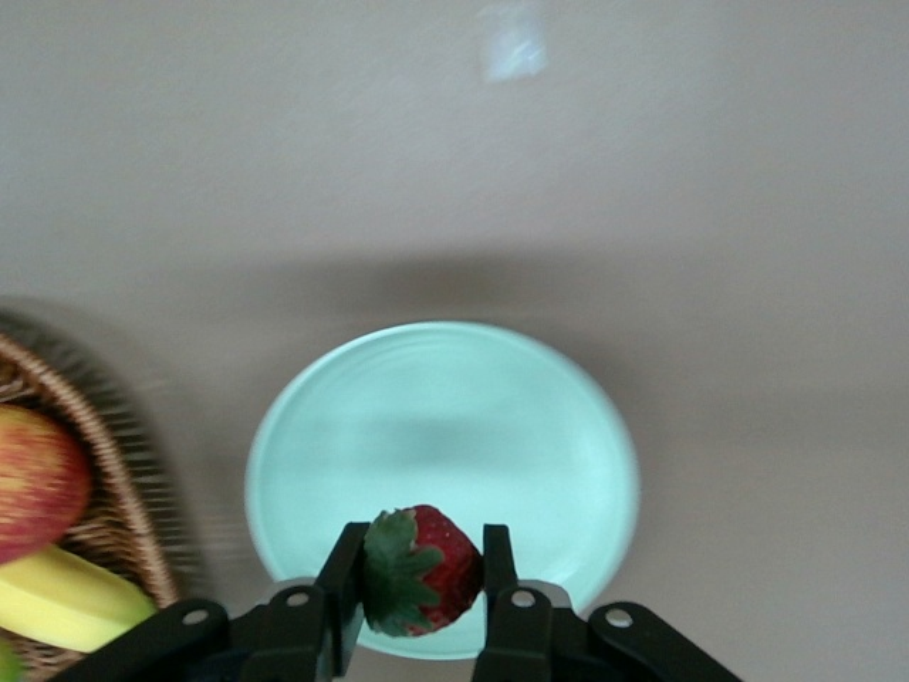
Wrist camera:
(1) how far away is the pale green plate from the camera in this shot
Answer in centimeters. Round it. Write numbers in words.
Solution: twenty-nine centimetres
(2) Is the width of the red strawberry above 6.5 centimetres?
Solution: no
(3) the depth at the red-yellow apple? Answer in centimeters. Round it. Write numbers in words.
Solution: twenty-five centimetres
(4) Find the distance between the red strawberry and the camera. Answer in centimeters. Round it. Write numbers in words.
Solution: thirteen centimetres
